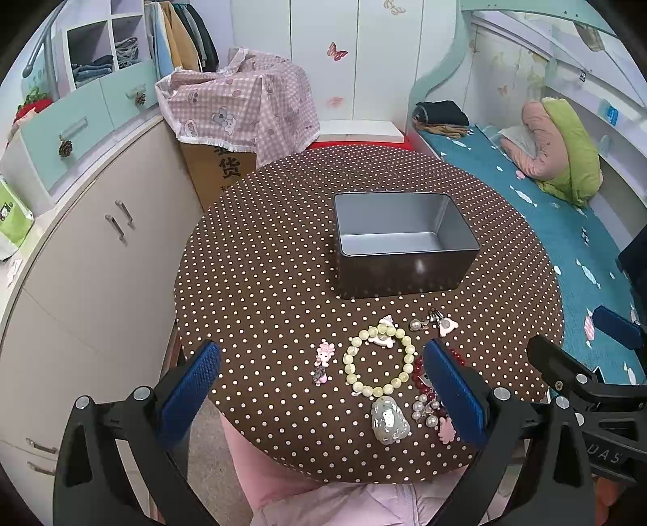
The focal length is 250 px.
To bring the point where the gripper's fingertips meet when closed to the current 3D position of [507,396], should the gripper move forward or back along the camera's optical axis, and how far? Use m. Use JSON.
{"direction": "back", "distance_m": 0.073}

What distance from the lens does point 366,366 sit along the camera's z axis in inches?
8.61

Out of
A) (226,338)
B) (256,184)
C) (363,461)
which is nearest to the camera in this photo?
(363,461)

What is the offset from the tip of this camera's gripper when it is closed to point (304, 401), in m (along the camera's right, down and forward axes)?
(-0.017, 0.080, 0.069)

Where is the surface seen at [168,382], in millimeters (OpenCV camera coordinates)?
(-55, 39, 69)

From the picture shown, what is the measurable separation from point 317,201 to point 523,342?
345 millimetres

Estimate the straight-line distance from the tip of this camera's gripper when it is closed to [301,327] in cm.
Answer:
11.9

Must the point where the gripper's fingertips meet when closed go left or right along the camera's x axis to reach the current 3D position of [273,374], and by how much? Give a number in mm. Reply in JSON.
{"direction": "left", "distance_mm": 47}

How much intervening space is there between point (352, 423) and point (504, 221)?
391mm

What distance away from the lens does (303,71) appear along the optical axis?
110.6 cm

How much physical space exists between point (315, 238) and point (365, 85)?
1.53 m

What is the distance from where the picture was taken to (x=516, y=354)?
0.682 feet

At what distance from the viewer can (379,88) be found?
1292 mm

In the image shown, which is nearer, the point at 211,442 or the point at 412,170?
the point at 412,170

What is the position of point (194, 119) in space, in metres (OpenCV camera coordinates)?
(-0.529, -0.619, 0.786)

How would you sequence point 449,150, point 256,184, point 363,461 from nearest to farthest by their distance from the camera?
point 363,461 < point 256,184 < point 449,150

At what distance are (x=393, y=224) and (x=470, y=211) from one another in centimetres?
16.6

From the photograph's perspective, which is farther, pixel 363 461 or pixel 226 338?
pixel 226 338

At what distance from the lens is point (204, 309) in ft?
0.85

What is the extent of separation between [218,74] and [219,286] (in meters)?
1.29

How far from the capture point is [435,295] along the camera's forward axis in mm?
264

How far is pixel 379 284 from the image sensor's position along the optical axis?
0.25 m

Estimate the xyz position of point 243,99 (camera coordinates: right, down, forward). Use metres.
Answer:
(-0.299, -0.633, 0.730)

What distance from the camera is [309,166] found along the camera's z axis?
44.3cm

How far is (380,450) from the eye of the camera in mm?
169

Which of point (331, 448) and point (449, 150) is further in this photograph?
point (449, 150)

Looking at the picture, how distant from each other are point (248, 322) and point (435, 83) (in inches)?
70.64
